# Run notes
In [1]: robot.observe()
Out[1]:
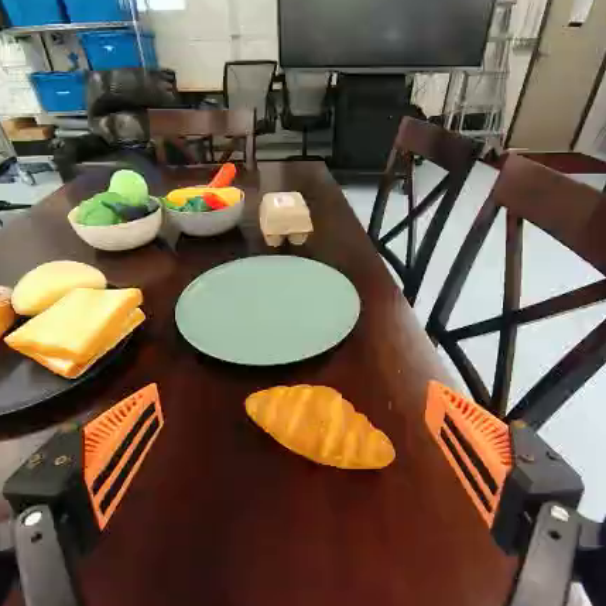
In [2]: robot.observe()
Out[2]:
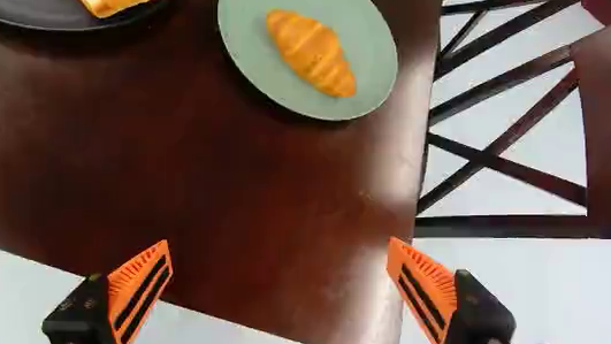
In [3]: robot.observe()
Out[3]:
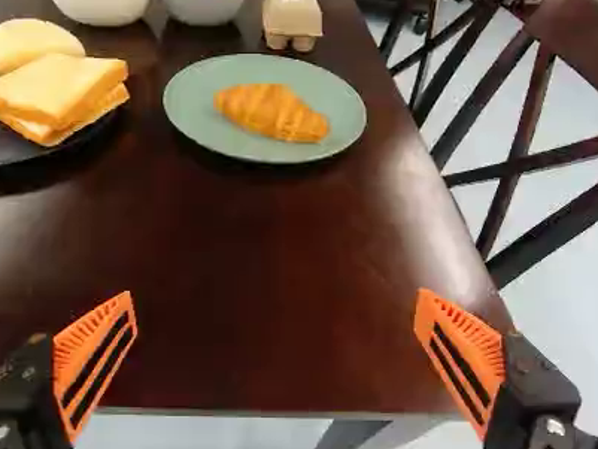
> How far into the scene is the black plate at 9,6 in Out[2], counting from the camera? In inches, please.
Roughly 10.3 inches
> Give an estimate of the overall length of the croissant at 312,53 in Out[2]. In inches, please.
Roughly 4.8 inches
